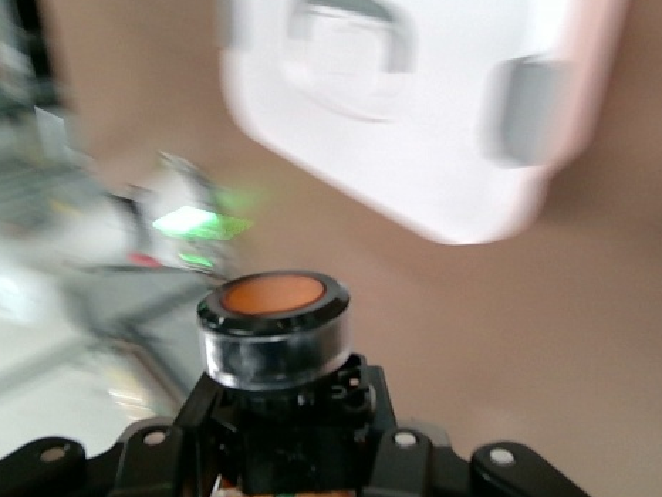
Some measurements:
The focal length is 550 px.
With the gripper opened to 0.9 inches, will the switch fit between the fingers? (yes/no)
no
